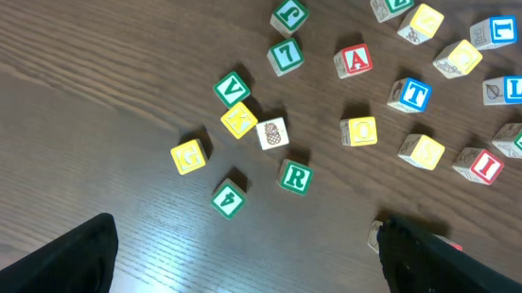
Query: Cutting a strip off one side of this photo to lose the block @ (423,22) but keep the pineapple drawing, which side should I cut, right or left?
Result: right
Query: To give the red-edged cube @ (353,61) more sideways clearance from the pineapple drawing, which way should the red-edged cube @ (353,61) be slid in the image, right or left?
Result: right
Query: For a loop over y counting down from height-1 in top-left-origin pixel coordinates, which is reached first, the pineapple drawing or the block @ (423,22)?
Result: the pineapple drawing
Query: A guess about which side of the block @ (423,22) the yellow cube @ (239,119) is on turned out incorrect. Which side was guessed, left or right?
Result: right
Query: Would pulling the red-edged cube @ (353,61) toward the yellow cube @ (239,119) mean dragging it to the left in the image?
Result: yes
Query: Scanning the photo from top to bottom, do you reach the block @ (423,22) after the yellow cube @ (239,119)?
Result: no
